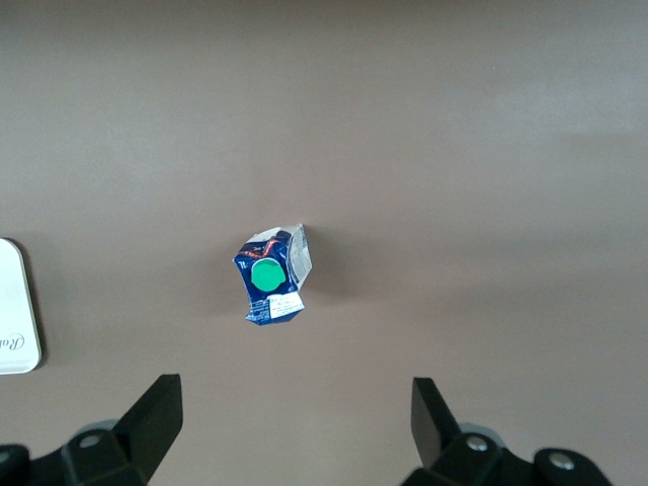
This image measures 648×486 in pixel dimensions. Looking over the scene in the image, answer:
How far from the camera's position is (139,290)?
606 millimetres

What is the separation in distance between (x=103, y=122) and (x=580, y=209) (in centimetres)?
70.7

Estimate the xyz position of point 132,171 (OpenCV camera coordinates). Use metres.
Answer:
(-0.287, -0.108, 0.575)

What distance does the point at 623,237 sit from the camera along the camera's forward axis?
0.57m

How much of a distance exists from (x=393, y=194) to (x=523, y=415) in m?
0.42

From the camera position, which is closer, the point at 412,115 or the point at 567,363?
the point at 412,115

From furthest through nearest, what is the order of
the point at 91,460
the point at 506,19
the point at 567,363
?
1. the point at 567,363
2. the point at 506,19
3. the point at 91,460

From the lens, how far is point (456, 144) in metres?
0.56

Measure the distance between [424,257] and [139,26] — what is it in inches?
20.56

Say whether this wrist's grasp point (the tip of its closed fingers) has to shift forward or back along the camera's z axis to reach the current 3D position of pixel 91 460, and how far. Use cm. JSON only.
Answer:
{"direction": "back", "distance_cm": 6.5}

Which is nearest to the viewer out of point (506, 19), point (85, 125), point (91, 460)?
point (91, 460)

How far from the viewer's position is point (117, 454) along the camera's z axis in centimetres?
10.5

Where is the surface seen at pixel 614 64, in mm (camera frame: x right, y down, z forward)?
(396, -249, 535)

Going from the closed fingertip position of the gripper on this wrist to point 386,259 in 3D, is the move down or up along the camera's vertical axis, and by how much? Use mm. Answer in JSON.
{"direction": "up", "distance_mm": 37}

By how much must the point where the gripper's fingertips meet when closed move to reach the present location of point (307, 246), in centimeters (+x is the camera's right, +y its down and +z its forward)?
(-1.8, -5.7, 41.6)

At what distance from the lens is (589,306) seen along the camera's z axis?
0.59 meters

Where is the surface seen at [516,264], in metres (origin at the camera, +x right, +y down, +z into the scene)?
(0.285, 0.030, 0.585)

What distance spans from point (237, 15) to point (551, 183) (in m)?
0.50

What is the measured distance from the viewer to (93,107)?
1.839ft

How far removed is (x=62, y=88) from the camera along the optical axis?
1.827 ft

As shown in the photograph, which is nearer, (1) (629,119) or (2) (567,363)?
(1) (629,119)

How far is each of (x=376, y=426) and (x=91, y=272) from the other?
0.51 meters

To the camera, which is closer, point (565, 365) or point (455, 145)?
point (455, 145)

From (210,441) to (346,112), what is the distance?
569 mm

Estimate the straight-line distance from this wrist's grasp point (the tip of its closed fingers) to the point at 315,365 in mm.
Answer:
475

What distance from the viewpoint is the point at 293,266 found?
1.476ft

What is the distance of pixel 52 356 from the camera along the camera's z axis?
62.8 cm
